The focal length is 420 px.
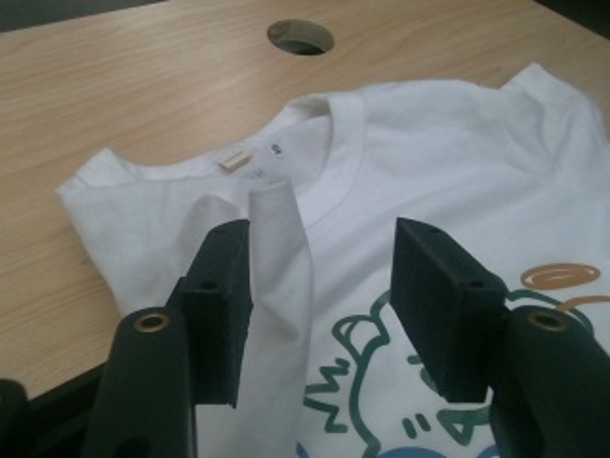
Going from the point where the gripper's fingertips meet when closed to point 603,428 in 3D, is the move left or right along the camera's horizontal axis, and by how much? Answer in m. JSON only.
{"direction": "right", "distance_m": 0.033}

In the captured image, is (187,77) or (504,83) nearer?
(187,77)

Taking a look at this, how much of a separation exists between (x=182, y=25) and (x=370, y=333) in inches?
9.63

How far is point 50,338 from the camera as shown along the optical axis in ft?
0.481

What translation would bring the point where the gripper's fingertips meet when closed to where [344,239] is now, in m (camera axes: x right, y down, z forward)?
(0.016, -0.003, 0.082)

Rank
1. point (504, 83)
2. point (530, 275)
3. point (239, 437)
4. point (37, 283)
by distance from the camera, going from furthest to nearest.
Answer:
1. point (504, 83)
2. point (530, 275)
3. point (37, 283)
4. point (239, 437)

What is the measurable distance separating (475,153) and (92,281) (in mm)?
199

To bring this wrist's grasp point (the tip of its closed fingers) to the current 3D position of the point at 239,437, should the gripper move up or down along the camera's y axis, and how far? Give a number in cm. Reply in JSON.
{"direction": "down", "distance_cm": 5.1}

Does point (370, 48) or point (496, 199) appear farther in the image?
point (370, 48)

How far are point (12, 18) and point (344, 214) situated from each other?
146.7cm

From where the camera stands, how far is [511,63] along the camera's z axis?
321mm

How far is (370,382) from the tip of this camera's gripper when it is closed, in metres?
0.070

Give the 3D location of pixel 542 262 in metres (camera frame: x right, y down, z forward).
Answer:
(0.115, 0.016, 0.209)

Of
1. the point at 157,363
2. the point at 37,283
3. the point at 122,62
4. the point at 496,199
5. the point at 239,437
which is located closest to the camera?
the point at 157,363

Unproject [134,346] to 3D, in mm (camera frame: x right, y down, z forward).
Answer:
(-27, 18, 63)

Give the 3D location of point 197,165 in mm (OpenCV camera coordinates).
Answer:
(-54, -32, 203)

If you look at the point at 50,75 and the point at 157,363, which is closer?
the point at 157,363

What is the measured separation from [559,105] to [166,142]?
0.803 ft

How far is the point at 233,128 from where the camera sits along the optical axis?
0.230 meters

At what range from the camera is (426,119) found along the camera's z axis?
0.220 meters

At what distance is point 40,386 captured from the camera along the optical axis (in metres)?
0.137

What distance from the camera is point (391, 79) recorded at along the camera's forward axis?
11.17 inches

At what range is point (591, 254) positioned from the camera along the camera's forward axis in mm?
217

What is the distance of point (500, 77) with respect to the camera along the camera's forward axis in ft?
1.009

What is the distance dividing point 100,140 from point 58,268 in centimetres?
7.7

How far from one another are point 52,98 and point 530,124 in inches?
10.53

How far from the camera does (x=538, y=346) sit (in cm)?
6.5
